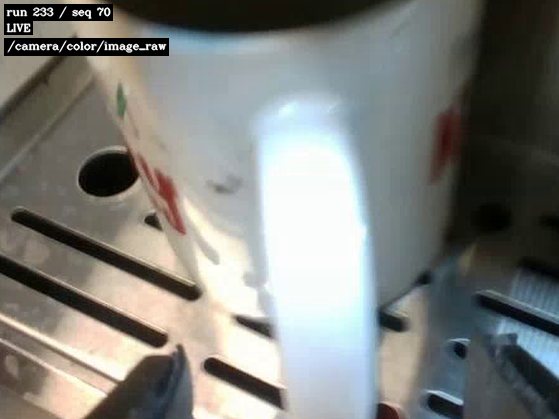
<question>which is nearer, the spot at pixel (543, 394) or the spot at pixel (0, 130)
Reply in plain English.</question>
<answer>That would be the spot at pixel (543, 394).</answer>
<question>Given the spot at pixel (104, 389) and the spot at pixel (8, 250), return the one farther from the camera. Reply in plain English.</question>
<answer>Looks like the spot at pixel (8, 250).</answer>
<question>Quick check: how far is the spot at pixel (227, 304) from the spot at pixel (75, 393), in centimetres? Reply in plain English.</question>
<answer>Straight line: 4.6 cm.</answer>
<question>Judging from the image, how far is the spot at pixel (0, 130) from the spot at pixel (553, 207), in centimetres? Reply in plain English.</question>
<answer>Roughly 18.3 cm in a straight line.</answer>
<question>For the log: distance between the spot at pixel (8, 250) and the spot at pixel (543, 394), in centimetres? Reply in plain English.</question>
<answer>It's about 17.7 cm.</answer>
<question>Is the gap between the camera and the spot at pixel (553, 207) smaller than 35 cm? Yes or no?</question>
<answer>Yes</answer>
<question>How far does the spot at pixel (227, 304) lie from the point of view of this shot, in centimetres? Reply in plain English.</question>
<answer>It's 20.6 cm away.</answer>
